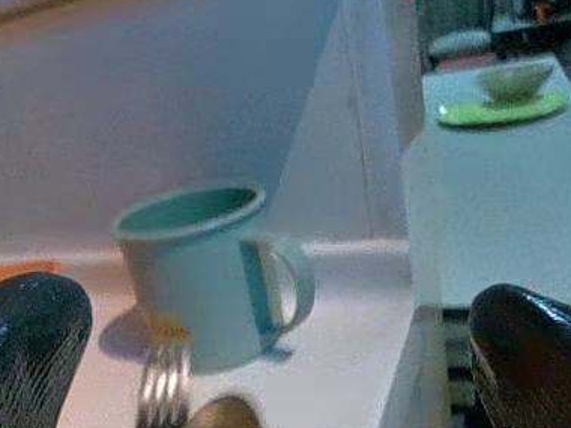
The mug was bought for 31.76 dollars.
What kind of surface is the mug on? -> It is on a smooth, pale surface beside a pale wall.
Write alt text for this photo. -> A gripper's view of a mug and cutlery on a pale surface, with dishes on a counter in the background.
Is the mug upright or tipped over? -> The mug is standing upright.
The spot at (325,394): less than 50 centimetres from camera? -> yep
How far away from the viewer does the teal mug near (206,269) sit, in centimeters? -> 28.9
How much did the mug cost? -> 31.76 dollars
